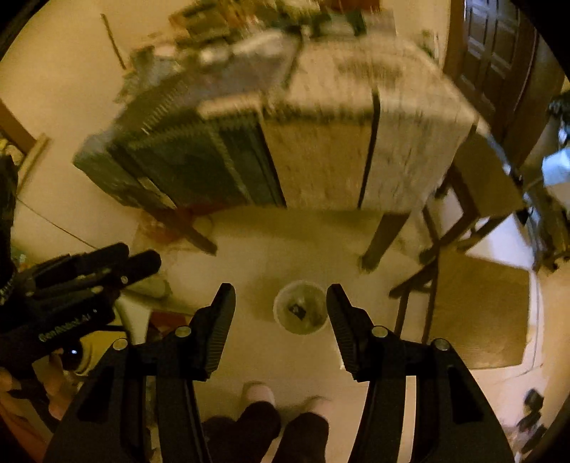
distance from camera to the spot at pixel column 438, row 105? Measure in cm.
Approximately 16.0 centimetres
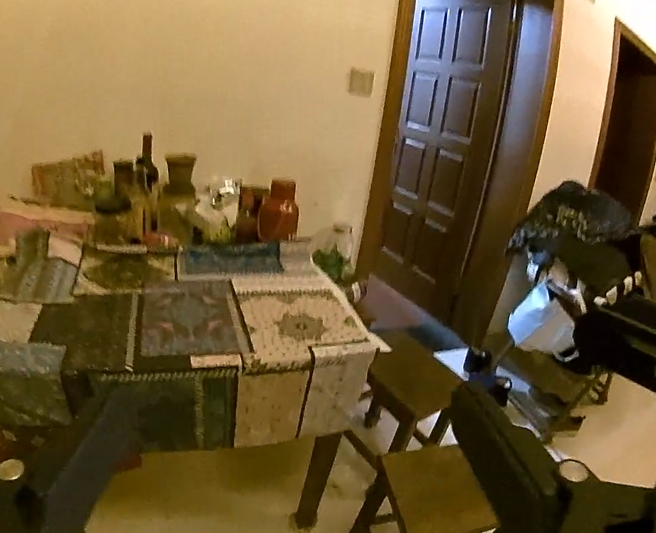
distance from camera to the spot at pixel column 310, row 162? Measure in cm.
Approximately 131.0 centimetres
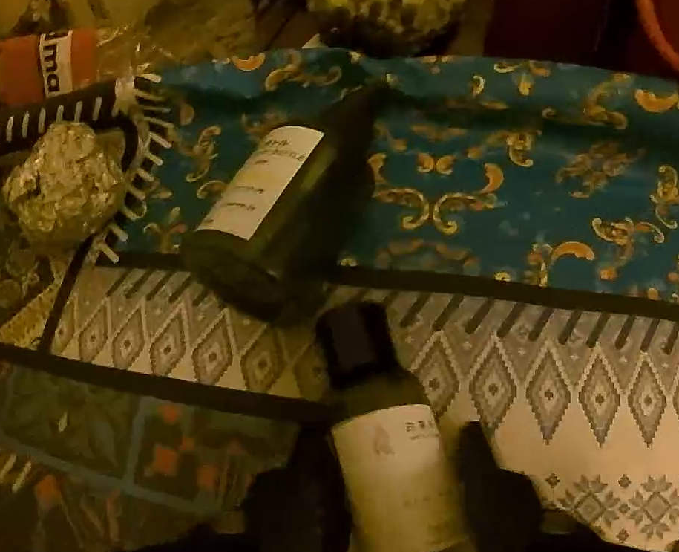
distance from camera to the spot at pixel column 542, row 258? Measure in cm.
Approximately 13.8 centimetres
